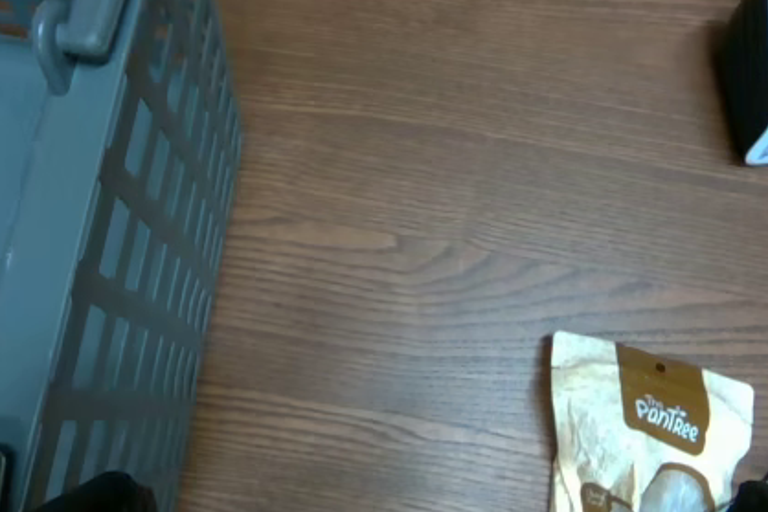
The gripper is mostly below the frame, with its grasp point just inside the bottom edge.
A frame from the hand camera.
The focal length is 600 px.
Operator: For a straight-on approach to the grey basket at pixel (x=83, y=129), what lateral and vertical repositioning does the gripper need first?
[a] 3 inches to the left, 2 inches up
[b] 3 inches to the left, 2 inches down
[c] 3 inches to the right, 2 inches down
[d] 3 inches to the right, 2 inches up
Robot: [a]
Operator: How far forward of the tool tip is the grey basket, along the tool axis?
[a] 5 inches
[b] 3 inches
Robot: [b]
